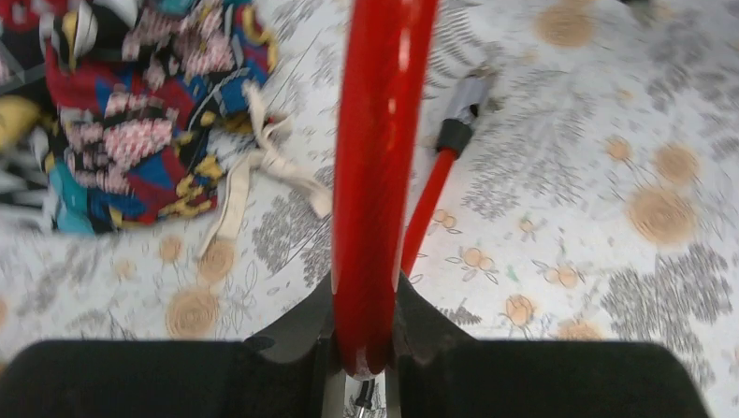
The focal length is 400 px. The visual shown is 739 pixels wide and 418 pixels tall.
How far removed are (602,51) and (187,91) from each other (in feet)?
1.068

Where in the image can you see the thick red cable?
(377, 126)

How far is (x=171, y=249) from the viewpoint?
0.978 ft

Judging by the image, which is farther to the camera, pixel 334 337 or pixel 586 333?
pixel 586 333

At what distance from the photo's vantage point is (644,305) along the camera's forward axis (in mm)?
245

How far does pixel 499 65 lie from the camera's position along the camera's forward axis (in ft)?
1.063

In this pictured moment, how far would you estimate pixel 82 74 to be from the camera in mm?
249

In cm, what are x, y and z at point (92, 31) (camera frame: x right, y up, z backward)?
(-17.4, 11.1, -25.3)

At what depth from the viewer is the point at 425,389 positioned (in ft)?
0.151

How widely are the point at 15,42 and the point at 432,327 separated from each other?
1.190ft

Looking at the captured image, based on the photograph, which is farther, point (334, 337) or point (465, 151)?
point (465, 151)

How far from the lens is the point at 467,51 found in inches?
13.09

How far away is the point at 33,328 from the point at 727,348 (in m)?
0.457

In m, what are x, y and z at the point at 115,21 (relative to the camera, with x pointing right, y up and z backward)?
(-0.166, 0.123, -0.263)

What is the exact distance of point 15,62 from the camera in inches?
11.31

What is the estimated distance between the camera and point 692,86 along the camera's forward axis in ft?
0.972

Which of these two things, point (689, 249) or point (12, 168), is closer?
point (689, 249)

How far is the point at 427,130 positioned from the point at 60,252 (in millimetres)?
298
